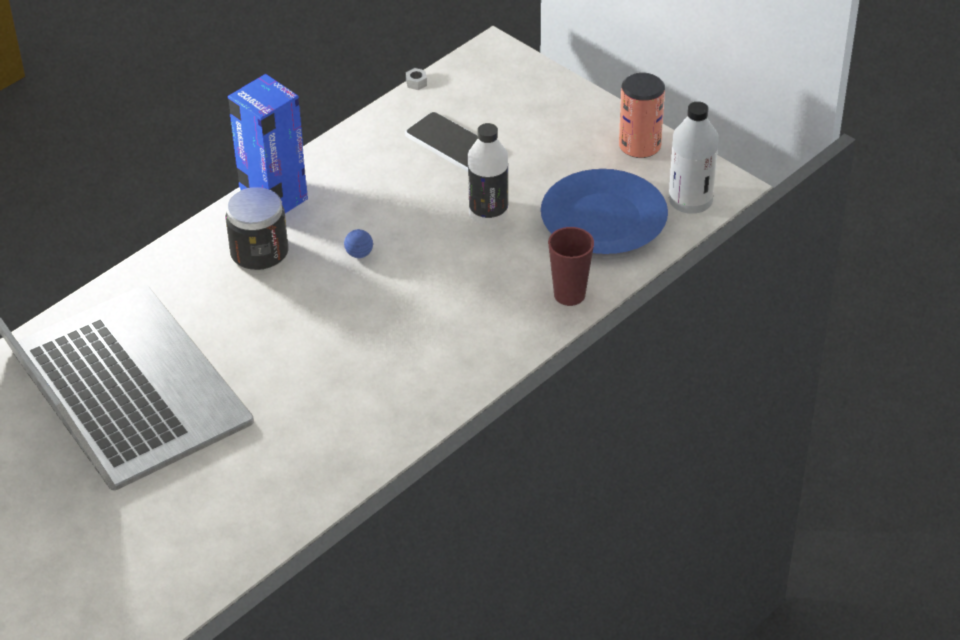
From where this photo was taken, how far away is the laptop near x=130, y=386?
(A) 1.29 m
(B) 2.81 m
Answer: (B)
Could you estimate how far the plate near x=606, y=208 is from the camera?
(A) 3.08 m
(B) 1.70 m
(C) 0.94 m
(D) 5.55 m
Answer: (A)
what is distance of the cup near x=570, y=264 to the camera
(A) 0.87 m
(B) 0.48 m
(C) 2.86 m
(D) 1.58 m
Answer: (C)
